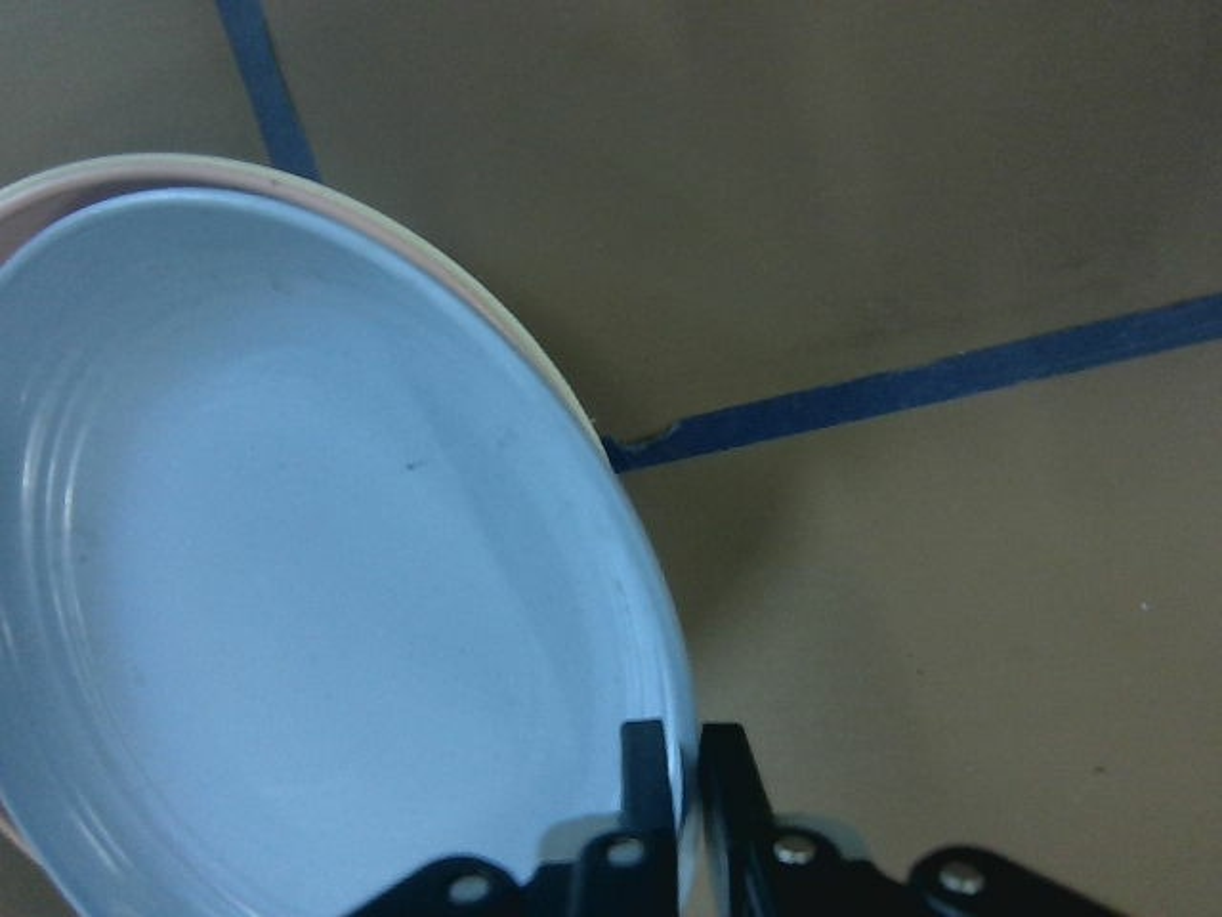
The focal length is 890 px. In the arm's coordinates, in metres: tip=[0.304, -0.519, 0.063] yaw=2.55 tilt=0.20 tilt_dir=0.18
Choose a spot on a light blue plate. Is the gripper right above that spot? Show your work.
Light blue plate: pixel (337, 619)
Going straight down, the gripper lands at: (680, 778)
Offset right in the image ≈ -0.085 m
Offset up in the image ≈ 0.009 m
Image right, in the arm's axes = (cos(yaw), sin(yaw)) = (cos(2.55), sin(2.55)) = (-0.830, 0.558)
Image up, in the arm's axes = (-sin(yaw), cos(yaw)) = (-0.558, -0.830)
Move = offset right · image right + offset up · image up = -0.085 · (-0.830, 0.558) + 0.009 · (-0.558, -0.830) = (0.066, -0.055) m
New position = tip + move = (0.304, -0.519) + (0.066, -0.055) = (0.370, -0.574) m
Distance to move = √(0.066² + (-0.055)²) = 0.086 m
Lined up (within 0.02 m)? 0.086 ≥ 0.02, so no
